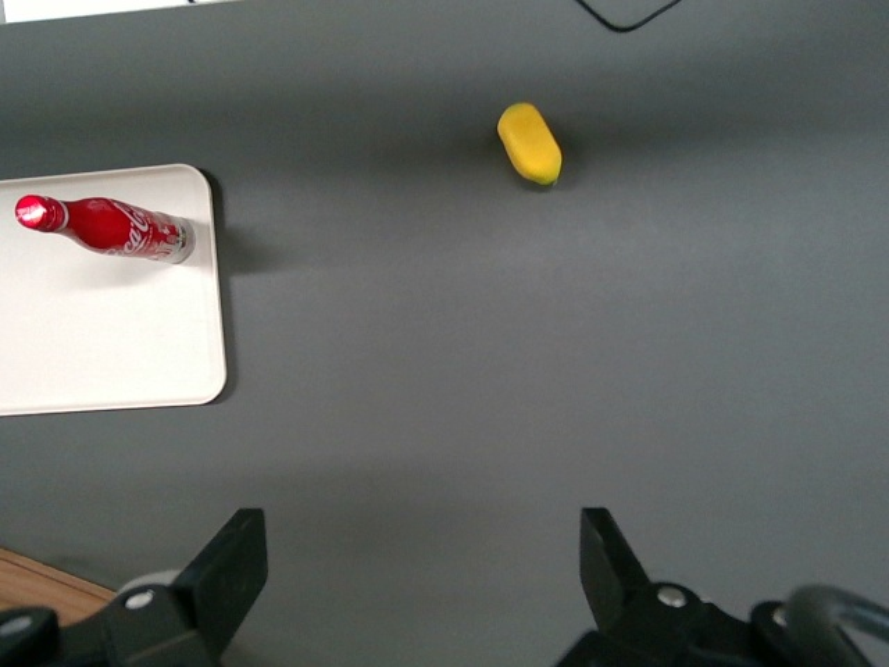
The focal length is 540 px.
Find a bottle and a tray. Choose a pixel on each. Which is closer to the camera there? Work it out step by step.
Bottle: at (106, 225), depth ≈ 47.6 cm
Tray: at (103, 332), depth ≈ 61.1 cm
Compare the depths: 47.6 < 61.1
Closer to the camera: bottle
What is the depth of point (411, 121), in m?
0.579
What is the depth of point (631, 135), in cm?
56.5
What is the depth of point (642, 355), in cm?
57.4
